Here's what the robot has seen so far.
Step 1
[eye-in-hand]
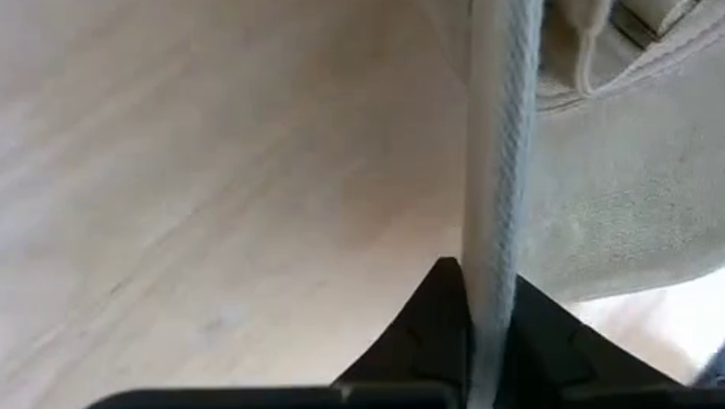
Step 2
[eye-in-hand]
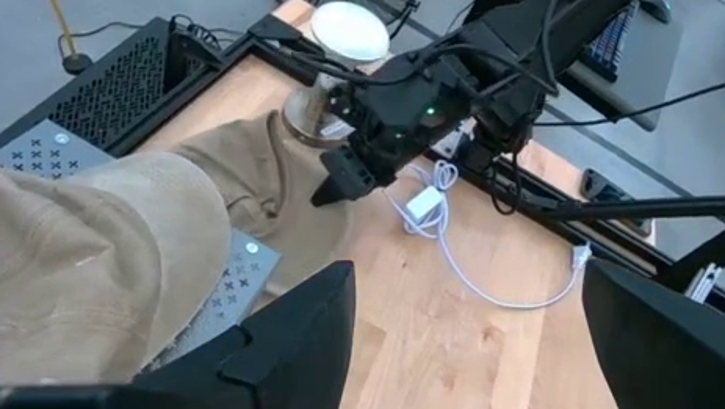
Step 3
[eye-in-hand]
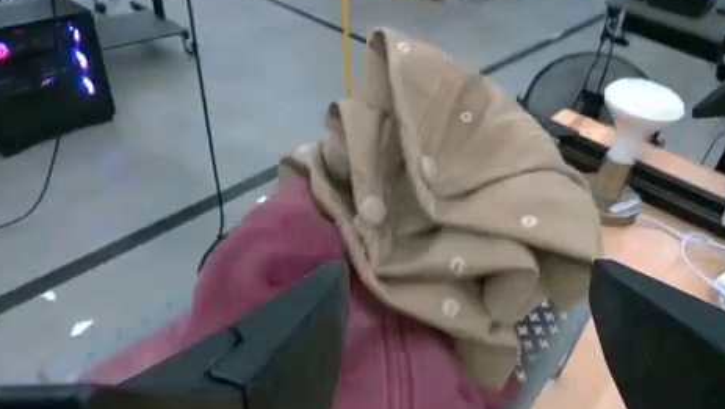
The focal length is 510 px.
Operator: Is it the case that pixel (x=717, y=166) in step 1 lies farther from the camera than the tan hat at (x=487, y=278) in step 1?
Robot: yes
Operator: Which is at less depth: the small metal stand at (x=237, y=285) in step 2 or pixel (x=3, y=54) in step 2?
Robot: the small metal stand at (x=237, y=285) in step 2
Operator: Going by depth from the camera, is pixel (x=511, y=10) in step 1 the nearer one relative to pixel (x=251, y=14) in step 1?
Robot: yes
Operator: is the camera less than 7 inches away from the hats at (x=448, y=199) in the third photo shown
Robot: no
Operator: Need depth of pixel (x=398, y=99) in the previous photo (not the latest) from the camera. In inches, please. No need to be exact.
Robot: about 17 inches
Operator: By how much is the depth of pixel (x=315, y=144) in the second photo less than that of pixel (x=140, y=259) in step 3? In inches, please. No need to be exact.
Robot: 40 inches
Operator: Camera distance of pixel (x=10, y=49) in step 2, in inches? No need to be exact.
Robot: about 65 inches
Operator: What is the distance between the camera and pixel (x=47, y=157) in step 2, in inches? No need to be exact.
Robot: about 16 inches
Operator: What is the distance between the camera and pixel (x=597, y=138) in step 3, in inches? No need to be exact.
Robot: about 32 inches
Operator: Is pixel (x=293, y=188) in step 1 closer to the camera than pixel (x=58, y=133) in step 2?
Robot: yes
